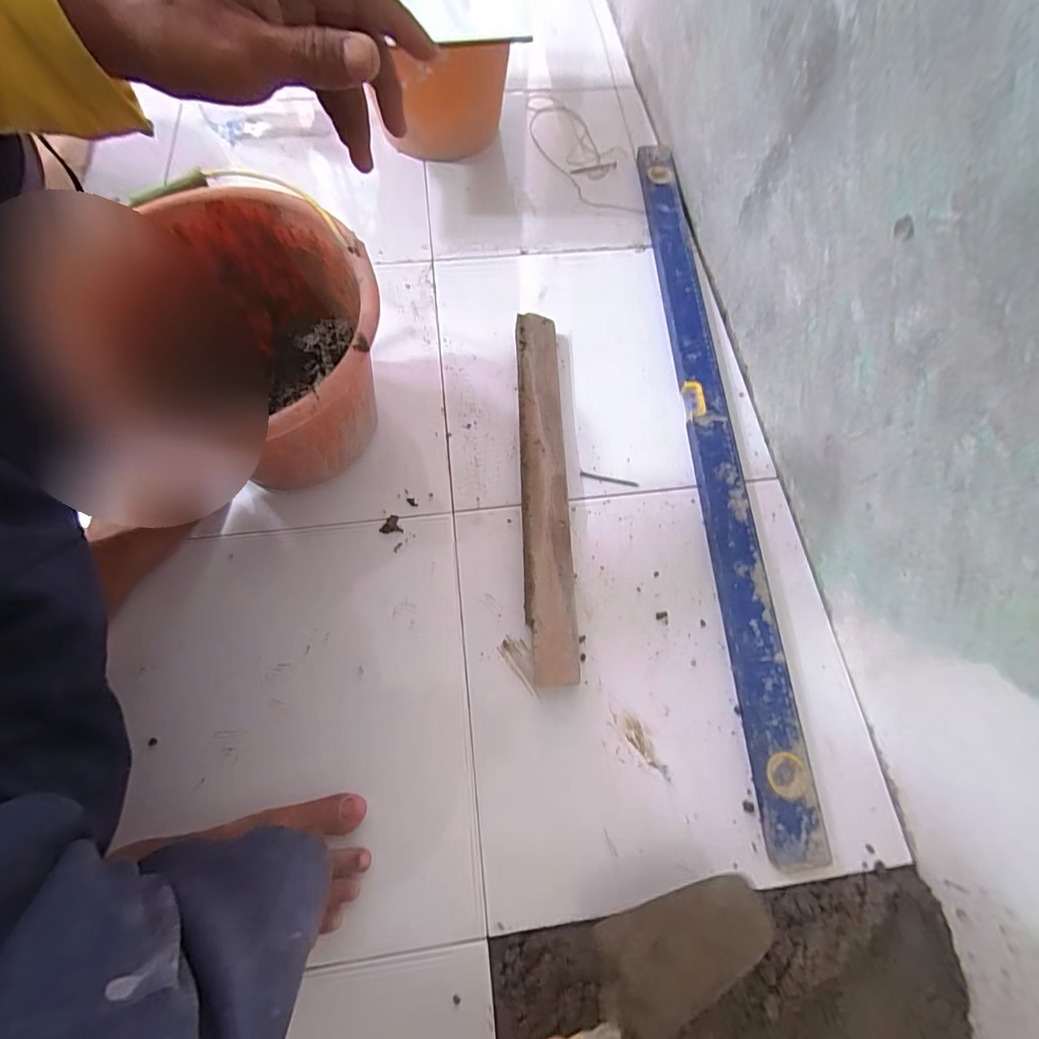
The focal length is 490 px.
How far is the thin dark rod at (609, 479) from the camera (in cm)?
59.1
